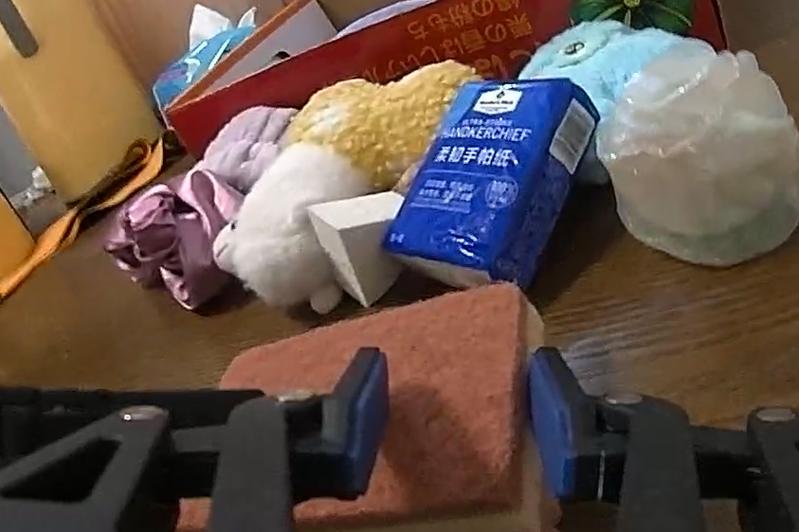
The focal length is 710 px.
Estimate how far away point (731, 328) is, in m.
0.179
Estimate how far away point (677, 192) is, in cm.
18.6
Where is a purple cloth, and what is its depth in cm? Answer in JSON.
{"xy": [164, 236], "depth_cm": 30.6}
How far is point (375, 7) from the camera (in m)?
0.582
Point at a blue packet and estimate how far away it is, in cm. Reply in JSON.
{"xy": [491, 188], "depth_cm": 22.6}
